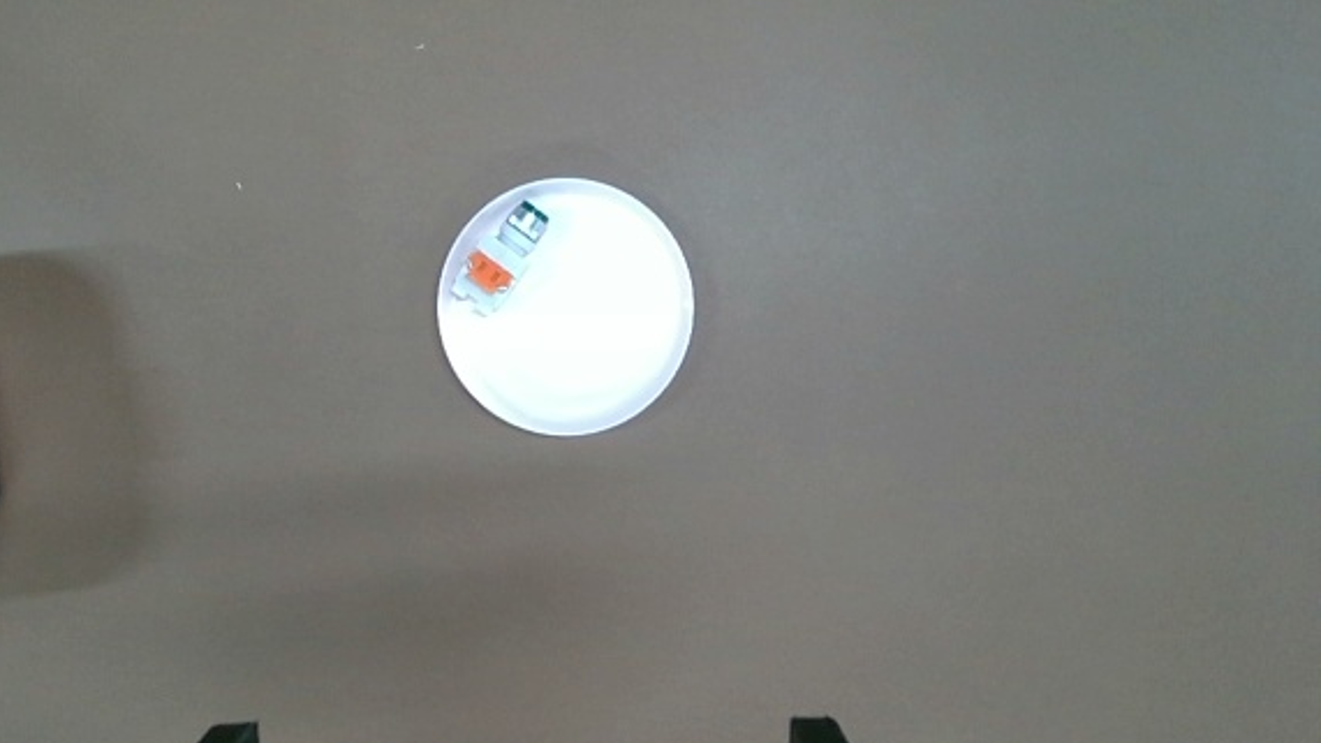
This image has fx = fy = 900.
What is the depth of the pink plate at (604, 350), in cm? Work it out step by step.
True span: about 18.6 cm
Edge pixels: (564, 179), (564, 436)
Span in the image = 436 - 179 = 257 px
Depth = focal length * true span / span in the image = 900 * 18.6 / 257 = 65.1 cm
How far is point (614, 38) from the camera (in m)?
0.644
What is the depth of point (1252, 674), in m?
0.681
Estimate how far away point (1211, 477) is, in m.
0.667
